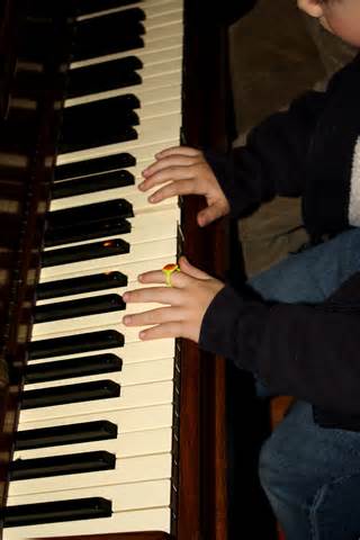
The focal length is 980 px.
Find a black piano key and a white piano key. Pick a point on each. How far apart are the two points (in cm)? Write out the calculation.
Black piano key: pixel (56, 512), depth ≈ 85.6 cm
White piano key: pixel (110, 493), depth ≈ 85.7 cm
Gap across the image ≈ 5.0 cm
Depth gap = 85.7 − 85.6 = 0.1 cm
Total distance = √(gap across the image² + depth gap²) = √(5.0² + 0.1²) = 5.0 cm
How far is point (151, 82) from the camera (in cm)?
111.7
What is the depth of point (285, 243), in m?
1.241
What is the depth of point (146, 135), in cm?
107.8
